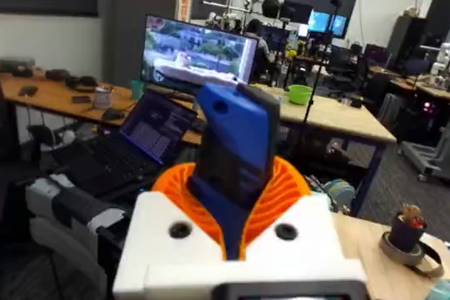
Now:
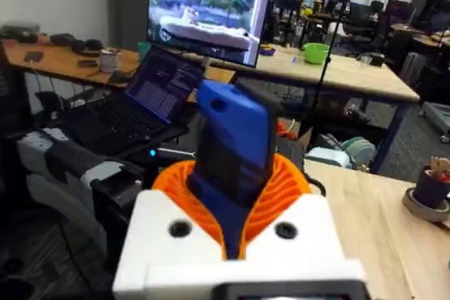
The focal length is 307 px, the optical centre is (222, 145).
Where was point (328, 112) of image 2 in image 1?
[312, 149]
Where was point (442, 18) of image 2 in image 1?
[416, 64]
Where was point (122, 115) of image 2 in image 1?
[116, 155]
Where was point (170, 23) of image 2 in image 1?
[164, 65]
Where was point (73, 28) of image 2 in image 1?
[67, 62]
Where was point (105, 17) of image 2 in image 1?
[99, 52]
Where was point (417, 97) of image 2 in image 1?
[394, 138]
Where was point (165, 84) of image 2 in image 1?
[159, 126]
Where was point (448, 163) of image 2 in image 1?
[418, 210]
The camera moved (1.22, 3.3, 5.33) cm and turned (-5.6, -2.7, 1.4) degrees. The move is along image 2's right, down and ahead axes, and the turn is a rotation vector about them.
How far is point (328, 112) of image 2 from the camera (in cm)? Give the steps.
Match in image 1: (312, 149)
Lens distortion: small
Without the rotation = (312, 149) rotated by (5.6, 2.7, -1.4) degrees = (328, 116)
Shift in y = 116 - 112 = 4 px, too small to triangulate
Estimated depth ~ 221.7 cm
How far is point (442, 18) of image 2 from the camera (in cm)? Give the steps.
Match in image 1: (416, 64)
Lens distortion: small
Without the rotation = (416, 64) rotated by (5.6, 2.7, -1.4) degrees = (441, 22)
Shift in y = 22 - 18 = 4 px, too small to triangulate
Estimated depth ~ 423.4 cm
